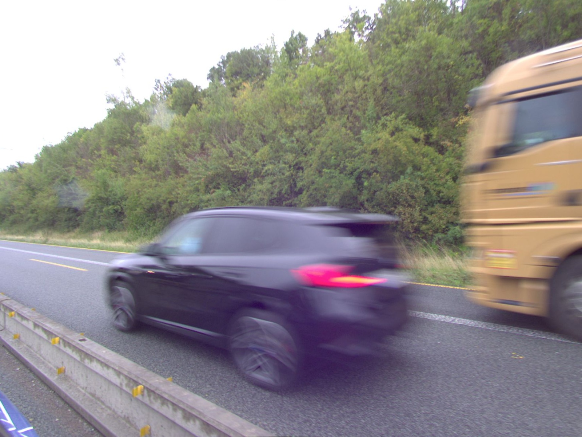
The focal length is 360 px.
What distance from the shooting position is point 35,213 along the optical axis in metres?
40.1

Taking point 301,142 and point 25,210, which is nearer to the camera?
point 301,142

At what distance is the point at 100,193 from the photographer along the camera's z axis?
93.0 feet

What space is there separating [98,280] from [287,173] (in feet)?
27.6

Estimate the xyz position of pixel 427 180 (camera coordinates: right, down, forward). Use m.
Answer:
(4.56, -1.23, 12.22)

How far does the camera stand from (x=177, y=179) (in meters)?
27.3

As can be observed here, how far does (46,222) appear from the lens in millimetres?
36181

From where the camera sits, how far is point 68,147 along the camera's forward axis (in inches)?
1964

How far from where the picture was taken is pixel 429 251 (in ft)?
7.97

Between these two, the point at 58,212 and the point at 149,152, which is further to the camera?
the point at 58,212

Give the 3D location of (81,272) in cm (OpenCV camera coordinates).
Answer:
(-639, 160, 1095)

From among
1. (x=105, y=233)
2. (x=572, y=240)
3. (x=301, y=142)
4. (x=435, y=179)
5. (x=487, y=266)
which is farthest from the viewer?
(x=105, y=233)

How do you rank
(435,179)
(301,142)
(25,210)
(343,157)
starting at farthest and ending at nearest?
(25,210) → (301,142) → (343,157) → (435,179)

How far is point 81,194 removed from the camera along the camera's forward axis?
98.7ft

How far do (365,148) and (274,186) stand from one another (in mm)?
4479

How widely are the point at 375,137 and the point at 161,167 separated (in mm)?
19839

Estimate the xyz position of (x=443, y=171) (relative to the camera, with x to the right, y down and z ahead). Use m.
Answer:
(5.10, -1.53, 12.23)

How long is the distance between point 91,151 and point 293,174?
125 ft

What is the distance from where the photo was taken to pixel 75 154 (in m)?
49.1

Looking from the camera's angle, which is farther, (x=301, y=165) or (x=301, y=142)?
(x=301, y=142)

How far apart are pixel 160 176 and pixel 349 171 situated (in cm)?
1844

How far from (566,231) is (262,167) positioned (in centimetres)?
1608

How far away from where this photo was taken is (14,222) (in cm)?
4568
